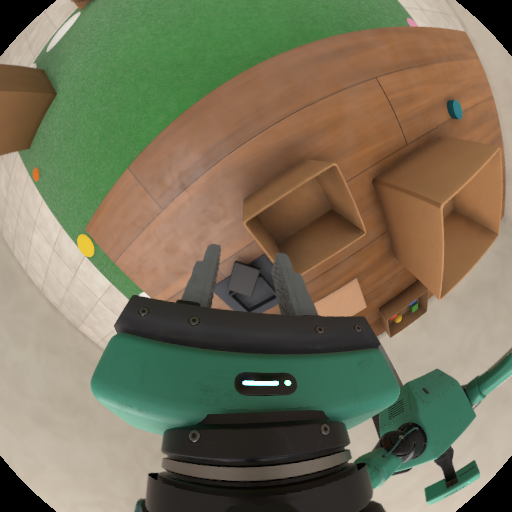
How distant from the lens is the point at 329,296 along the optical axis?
0.406 meters

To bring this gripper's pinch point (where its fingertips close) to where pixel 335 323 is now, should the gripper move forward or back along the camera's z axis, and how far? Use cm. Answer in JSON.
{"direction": "back", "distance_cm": 8.6}

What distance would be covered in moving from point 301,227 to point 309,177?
145 mm

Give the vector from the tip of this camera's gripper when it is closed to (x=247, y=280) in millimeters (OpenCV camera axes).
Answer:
(-8, 41, 177)

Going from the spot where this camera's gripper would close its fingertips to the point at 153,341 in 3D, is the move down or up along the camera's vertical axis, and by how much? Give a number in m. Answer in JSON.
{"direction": "down", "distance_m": 0.026}

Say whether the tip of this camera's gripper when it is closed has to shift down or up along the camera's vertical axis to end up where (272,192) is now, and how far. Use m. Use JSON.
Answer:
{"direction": "up", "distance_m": 0.077}

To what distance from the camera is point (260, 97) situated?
0.220m

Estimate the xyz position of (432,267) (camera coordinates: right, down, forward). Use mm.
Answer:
(281, 18, 221)

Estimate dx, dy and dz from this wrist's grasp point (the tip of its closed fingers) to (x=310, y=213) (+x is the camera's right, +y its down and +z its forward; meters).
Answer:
(0.098, -0.073, 0.146)

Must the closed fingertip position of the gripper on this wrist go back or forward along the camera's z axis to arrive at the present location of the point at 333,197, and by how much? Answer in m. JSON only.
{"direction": "forward", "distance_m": 0.094}

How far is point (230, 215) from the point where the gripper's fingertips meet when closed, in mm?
163

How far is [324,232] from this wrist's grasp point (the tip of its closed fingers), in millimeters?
157

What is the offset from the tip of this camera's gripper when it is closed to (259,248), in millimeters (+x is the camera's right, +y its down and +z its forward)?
(14, -16, 177)

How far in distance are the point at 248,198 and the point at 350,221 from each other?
15.0 cm

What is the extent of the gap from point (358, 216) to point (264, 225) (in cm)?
15.4

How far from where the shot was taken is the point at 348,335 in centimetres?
7.3

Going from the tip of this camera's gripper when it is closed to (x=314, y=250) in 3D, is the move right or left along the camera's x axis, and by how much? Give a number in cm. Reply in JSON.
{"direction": "right", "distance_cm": 8.7}

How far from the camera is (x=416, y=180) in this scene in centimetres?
20.2

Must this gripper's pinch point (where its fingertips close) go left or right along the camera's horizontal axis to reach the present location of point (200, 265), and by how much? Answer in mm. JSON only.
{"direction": "left", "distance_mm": 29}

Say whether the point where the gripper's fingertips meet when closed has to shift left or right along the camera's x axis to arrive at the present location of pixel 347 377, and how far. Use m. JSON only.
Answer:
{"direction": "right", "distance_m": 0.039}
